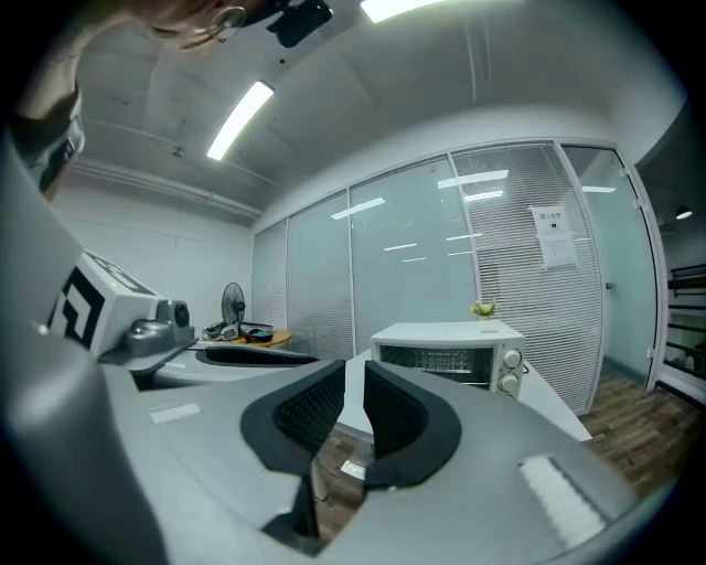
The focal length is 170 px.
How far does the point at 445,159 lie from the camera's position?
120.9cm

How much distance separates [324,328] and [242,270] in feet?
6.991

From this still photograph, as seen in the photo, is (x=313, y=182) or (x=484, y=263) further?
(x=313, y=182)

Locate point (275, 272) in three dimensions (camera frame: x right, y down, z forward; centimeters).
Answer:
(-121.4, -14.0, 239.9)

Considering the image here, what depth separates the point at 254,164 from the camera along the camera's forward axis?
2397 millimetres

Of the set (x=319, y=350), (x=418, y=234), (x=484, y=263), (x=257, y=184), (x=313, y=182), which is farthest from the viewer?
(x=257, y=184)

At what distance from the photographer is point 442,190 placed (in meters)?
1.227

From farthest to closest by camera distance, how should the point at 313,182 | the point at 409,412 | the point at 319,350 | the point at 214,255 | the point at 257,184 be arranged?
the point at 257,184 → the point at 214,255 → the point at 313,182 → the point at 319,350 → the point at 409,412

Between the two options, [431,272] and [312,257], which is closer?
[431,272]

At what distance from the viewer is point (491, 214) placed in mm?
1012

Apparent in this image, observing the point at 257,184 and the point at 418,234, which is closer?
the point at 418,234

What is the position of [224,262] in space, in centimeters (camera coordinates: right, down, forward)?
(-230.9, -33.8, 250.6)

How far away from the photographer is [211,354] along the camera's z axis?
0.102 metres

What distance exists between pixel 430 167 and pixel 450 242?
75.0 centimetres

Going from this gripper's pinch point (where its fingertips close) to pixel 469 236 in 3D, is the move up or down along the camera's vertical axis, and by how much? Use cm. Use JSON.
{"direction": "up", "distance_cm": 39.5}

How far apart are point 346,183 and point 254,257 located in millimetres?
2215

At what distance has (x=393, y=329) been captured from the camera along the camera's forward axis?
0.589 meters

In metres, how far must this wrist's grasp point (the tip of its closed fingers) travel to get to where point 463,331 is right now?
0.475

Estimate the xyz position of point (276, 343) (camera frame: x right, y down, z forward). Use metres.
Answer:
(-0.758, 0.605, 1.469)

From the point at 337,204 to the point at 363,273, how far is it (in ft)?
2.957

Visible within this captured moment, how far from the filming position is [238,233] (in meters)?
2.780

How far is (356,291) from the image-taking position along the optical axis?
1.620 meters

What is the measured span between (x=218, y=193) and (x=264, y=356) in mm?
3614

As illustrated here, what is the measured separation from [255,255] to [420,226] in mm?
2856

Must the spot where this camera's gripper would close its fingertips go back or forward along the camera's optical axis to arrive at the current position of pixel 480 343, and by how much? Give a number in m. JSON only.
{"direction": "forward", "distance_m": 0.233}

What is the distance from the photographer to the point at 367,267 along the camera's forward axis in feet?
5.161

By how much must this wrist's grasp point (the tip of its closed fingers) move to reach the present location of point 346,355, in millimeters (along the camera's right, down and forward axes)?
(-74, 715, 1518)
